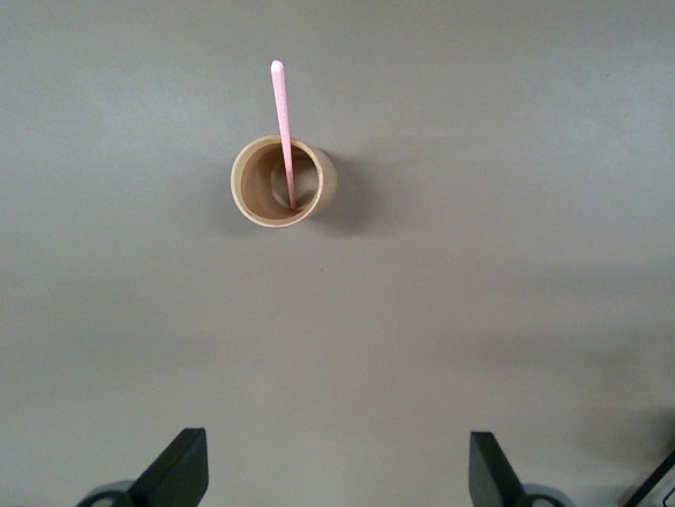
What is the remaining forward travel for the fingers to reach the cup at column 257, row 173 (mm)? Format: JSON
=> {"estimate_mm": 308}
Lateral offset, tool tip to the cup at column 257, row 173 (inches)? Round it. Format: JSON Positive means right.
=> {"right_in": -4}
